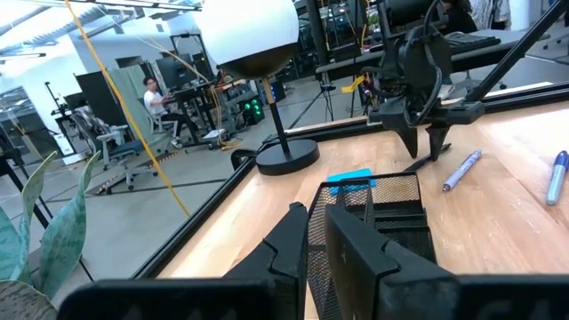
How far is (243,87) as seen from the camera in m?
5.36

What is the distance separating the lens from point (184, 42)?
17.680 ft

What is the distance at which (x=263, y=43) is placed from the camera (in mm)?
535

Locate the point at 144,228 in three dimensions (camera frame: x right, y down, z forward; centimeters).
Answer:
(-130.1, 59.5, 261.4)

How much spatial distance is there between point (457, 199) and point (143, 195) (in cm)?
365.1

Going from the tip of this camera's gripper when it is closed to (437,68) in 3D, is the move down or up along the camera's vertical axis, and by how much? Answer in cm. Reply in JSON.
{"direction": "up", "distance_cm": 14.4}

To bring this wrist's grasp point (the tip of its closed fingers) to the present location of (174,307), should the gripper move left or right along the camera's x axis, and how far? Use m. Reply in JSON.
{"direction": "left", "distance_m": 0.024}

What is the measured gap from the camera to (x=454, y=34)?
137.7 centimetres

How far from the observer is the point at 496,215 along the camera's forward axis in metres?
0.34

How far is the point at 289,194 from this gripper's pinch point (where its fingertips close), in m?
0.44

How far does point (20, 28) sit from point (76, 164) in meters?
2.39

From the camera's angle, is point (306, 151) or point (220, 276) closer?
point (220, 276)

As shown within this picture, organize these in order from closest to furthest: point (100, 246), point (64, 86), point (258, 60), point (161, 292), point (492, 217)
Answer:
point (161, 292), point (492, 217), point (258, 60), point (100, 246), point (64, 86)

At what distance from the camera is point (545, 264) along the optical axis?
0.27 metres

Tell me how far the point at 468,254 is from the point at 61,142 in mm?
6466

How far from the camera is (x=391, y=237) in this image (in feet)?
1.12

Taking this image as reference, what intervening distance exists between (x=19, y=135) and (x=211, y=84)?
3355 millimetres

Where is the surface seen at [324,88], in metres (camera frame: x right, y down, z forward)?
(0.173, -0.338, 1.308)

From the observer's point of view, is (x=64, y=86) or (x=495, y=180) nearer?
(x=495, y=180)

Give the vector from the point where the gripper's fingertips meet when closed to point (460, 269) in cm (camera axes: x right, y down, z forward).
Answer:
(16.4, 8.8, 17.7)

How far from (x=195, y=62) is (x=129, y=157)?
1.94 meters

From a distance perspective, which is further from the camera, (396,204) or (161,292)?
(396,204)

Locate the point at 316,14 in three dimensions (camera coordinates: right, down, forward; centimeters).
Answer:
(12.0, -61.1, 118.0)

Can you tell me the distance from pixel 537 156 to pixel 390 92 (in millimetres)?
239

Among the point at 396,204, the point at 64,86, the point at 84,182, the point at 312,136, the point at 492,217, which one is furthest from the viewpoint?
the point at 64,86

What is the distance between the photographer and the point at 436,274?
5.6cm

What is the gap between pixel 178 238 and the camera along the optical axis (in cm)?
46.3
